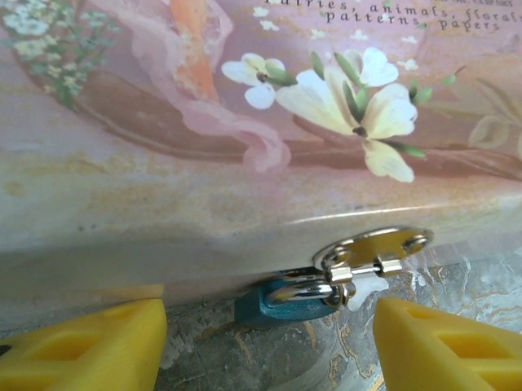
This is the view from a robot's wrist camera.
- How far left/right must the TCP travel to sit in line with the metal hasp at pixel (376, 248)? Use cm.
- 2.1 centimeters right
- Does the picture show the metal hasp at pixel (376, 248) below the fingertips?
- no
